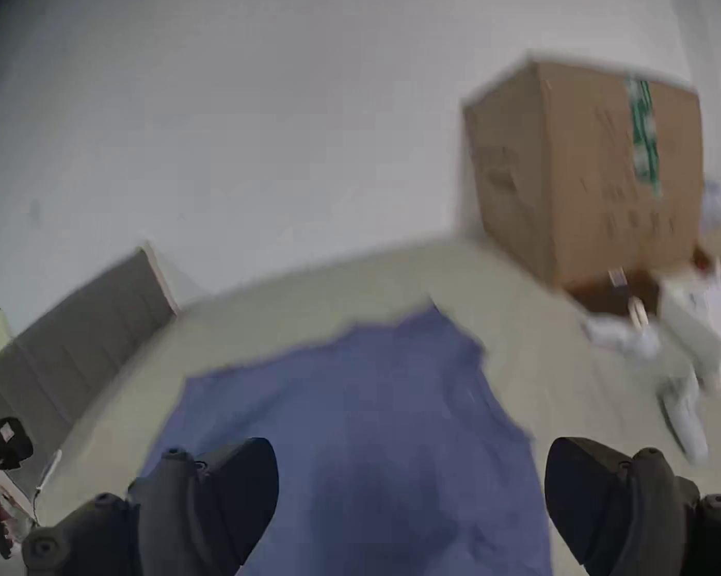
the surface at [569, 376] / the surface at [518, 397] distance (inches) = 3.8
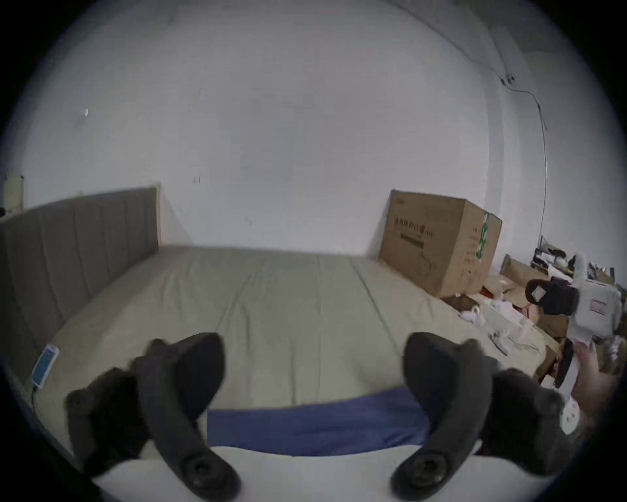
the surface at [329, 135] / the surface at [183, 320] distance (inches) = 45.2
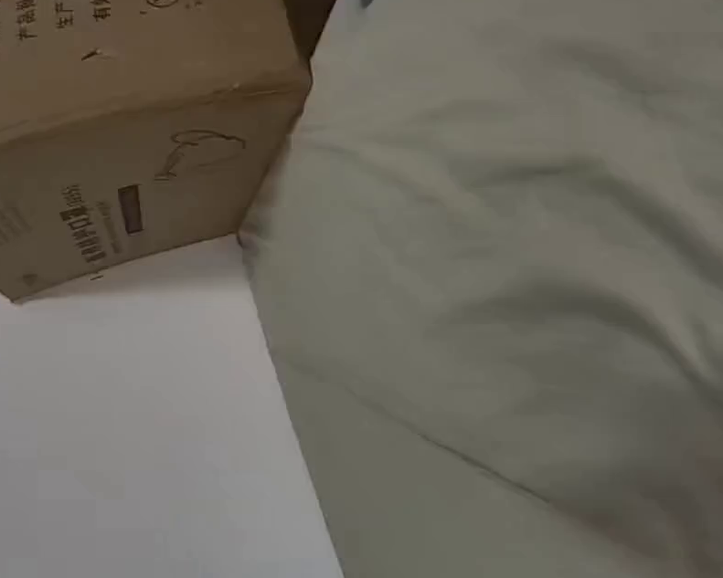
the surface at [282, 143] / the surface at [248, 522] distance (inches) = 29.9
